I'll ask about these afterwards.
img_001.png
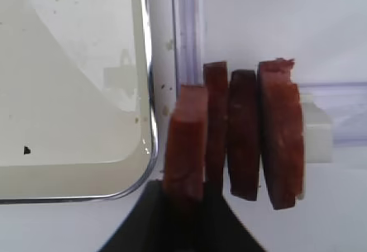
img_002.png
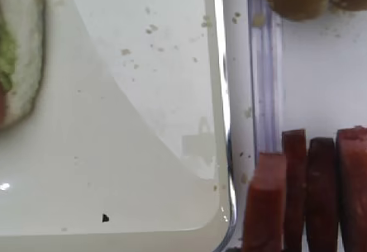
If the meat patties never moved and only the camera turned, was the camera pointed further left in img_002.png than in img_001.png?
Yes
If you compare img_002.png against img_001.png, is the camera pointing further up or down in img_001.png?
Down
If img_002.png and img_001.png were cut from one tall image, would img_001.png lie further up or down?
Down
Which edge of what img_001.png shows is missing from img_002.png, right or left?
Right
